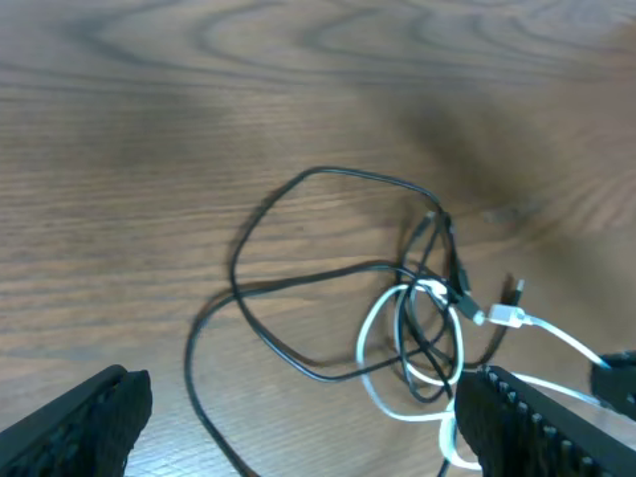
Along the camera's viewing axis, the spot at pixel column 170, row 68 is 35.5 cm out.
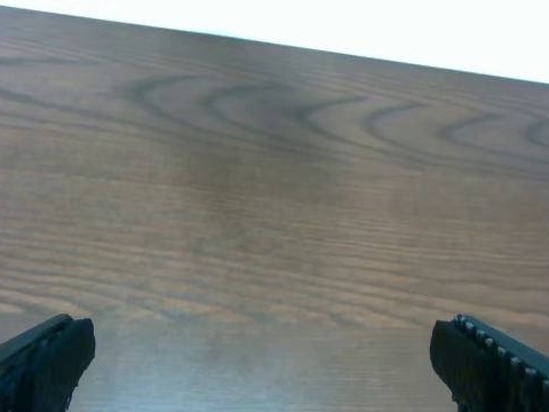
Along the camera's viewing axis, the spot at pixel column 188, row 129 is 43.3 cm out.
